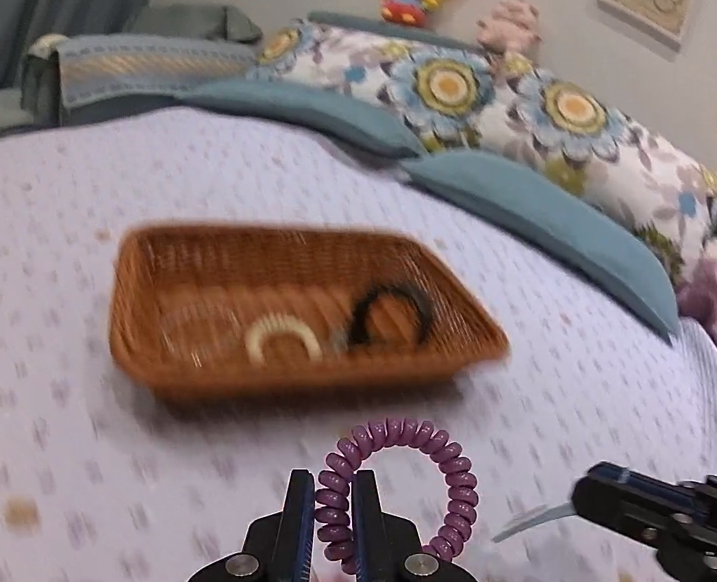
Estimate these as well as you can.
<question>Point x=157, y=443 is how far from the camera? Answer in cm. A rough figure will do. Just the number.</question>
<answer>22</answer>
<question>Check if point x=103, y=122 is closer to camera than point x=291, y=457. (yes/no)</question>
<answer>no</answer>
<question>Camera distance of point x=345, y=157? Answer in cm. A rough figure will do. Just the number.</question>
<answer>87</answer>
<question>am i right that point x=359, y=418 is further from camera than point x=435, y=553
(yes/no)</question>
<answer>yes</answer>
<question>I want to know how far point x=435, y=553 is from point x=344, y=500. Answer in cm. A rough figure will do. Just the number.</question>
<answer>3</answer>
